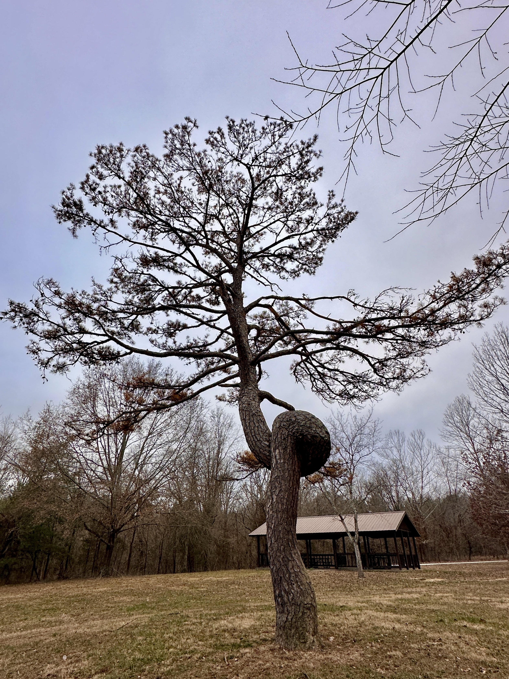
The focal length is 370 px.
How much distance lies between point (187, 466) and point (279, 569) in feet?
72.9

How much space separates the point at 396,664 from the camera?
3.61 m

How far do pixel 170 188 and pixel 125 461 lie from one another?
55.4 ft

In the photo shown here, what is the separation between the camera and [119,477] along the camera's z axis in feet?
59.9

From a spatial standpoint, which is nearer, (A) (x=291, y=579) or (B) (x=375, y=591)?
(A) (x=291, y=579)

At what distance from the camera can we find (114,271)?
593cm

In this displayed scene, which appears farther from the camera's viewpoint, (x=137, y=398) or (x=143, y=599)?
(x=143, y=599)

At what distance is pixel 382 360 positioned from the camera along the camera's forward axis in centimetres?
569

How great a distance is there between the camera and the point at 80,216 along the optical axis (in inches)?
221

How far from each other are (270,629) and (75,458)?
49.9 ft

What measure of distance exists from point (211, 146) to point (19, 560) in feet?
69.2

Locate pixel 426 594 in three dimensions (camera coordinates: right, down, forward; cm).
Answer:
(433, 642, 923)

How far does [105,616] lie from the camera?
711 cm

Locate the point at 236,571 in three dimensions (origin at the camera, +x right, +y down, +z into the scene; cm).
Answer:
(-101, 1334, 2117)

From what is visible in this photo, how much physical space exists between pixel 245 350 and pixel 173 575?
679 inches

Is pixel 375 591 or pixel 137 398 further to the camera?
pixel 375 591

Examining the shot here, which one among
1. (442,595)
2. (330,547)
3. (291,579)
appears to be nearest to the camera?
(291,579)

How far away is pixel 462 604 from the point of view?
7.60 meters

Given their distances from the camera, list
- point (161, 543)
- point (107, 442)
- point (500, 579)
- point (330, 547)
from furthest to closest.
1. point (330, 547)
2. point (161, 543)
3. point (107, 442)
4. point (500, 579)

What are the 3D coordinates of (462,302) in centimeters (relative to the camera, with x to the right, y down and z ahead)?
(273, -48, 484)

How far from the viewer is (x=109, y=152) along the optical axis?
18.4 ft

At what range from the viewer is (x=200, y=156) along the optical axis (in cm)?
595

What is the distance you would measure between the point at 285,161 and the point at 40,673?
24.3ft
